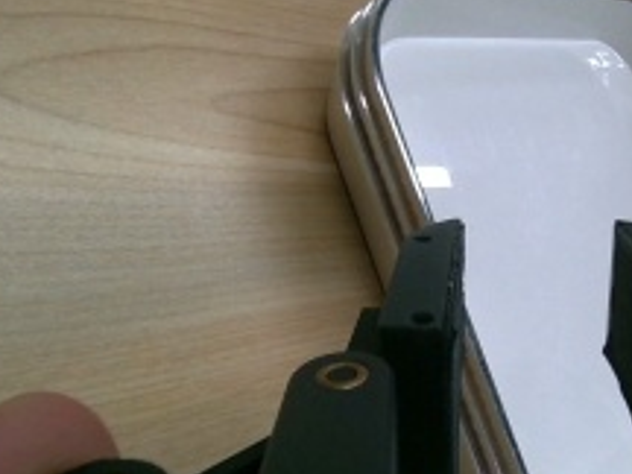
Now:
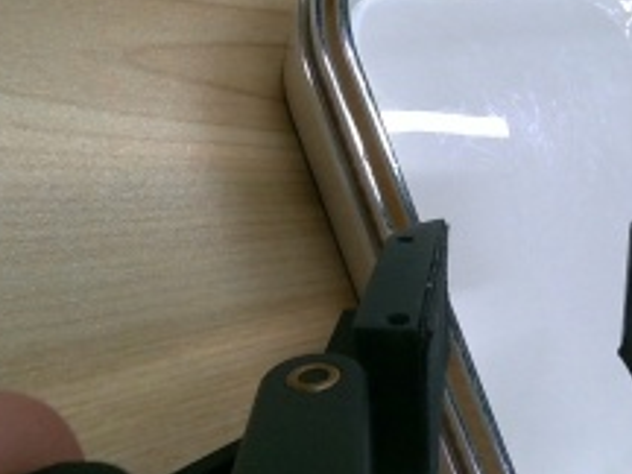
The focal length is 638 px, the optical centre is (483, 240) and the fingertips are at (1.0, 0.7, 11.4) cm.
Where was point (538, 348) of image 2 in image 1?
[536, 348]
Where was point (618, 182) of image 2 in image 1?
[599, 206]
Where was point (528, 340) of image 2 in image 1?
[528, 342]
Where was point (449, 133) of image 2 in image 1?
[460, 166]
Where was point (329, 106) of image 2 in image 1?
[365, 138]
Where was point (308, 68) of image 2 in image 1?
[348, 106]
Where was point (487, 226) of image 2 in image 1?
[492, 246]
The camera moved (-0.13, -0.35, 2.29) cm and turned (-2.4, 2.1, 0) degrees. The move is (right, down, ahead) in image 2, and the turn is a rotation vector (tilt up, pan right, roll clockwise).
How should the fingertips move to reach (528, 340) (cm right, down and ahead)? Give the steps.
In image 1: (528, 342)
Lens distortion: small
Corrected for the turn = (528, 342) rotated by (2.4, -2.1, 0) degrees = (504, 315)
Shift in y = 315 - 340 = -25 px
Pixels from centre = 315 - 240 = 75 px
Depth = (focal length * move down - pixels from centre * move ahead) / shift = (638 * (-0.35) - 75 * 2.29) / (-25) = (-223.3 - 171.75) / (-25) = -395.05 / (-25) = 15.8 cm
Right of the camera = (x - centre x) * depth / focal length = (528 - 483) * 15.8 / 638 = 1.1 cm
Down from the camera = (y - centre y) * depth / focal length = (340 - 240) * 15.8 / 638 = 2.5 cm
From the fingertips = (right, down, depth) - fingertips = (1.1, 2.5, 15.8) - (1.0, 0.7, 11.4) = (0.1, 1.8, 4.4) cm
Between the fingers? no
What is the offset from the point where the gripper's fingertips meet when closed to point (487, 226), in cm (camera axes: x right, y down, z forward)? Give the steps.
In image 1: (492, 246)
Lens distortion: too large to triangulate
Depth ≈ 15.4 cm
Right of the camera = (x - centre x) * depth / focal length = (487 - 483) * 15.4 / 638 = 0.1 cm
Down from the camera = (y - centre y) * depth / focal length = (226 - 240) * 15.4 / 638 = -0.3 cm
From the fingertips = (right, down, depth) - fingertips = (0.1, -0.3, 15.4) - (1.0, 0.7, 11.4) = (-0.9, -1.0, 4.0) cm
Between the fingers? no
